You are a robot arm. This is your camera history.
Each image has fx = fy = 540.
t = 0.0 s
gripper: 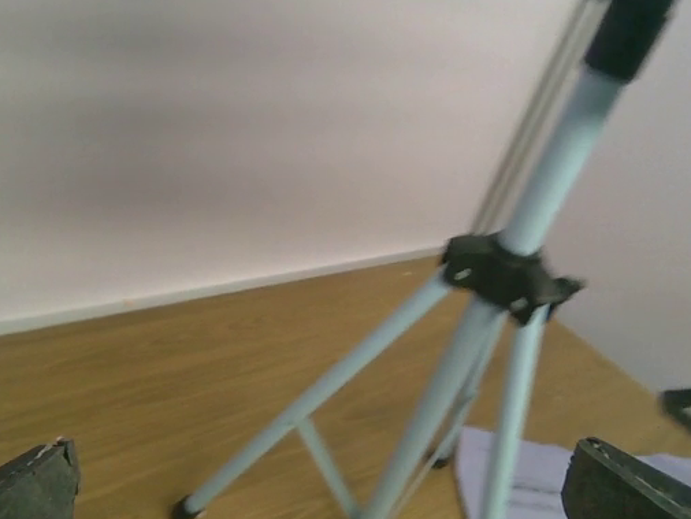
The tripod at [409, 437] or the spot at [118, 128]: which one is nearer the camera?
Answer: tripod at [409, 437]
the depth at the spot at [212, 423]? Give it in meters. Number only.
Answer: 0.502
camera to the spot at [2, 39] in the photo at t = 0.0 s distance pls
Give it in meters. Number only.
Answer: 0.409
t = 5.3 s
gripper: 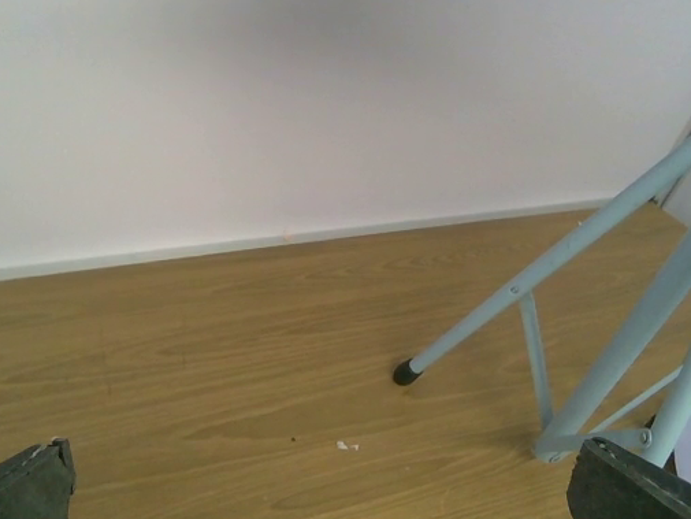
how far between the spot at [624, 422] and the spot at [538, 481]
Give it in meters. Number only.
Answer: 0.122
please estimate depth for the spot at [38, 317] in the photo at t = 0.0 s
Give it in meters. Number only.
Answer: 0.552
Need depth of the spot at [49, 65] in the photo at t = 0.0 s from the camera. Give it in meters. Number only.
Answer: 0.439
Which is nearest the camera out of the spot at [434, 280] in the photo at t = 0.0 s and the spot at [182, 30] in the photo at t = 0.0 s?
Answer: spot at [434, 280] in the photo at t = 0.0 s
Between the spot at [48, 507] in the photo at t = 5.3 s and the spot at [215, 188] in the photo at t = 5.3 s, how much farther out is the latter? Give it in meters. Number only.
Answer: 0.487
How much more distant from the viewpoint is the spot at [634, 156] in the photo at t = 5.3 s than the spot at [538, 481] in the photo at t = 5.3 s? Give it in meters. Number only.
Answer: 0.397
